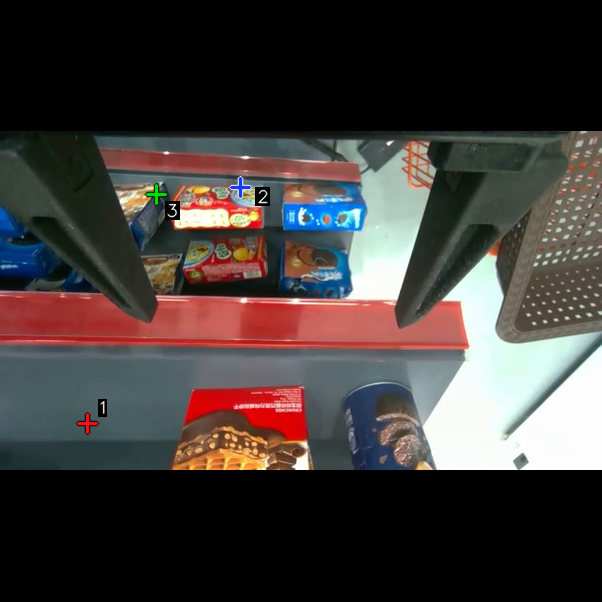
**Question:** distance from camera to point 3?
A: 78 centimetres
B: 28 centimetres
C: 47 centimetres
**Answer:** C: 47 centimetres

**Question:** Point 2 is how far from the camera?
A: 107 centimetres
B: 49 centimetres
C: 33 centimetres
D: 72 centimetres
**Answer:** B: 49 centimetres

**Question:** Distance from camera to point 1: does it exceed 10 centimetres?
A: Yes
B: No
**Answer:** A: Yes

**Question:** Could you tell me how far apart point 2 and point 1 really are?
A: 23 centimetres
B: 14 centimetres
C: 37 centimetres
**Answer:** C: 37 centimetres

